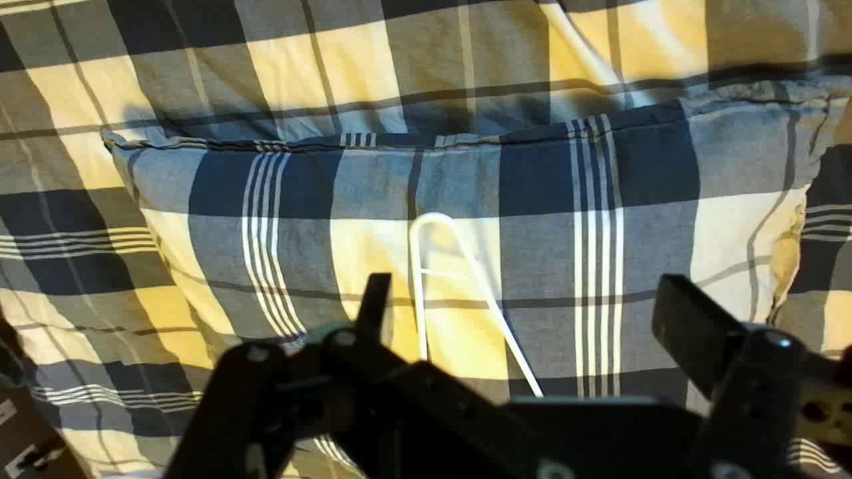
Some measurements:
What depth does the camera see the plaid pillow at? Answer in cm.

39.9

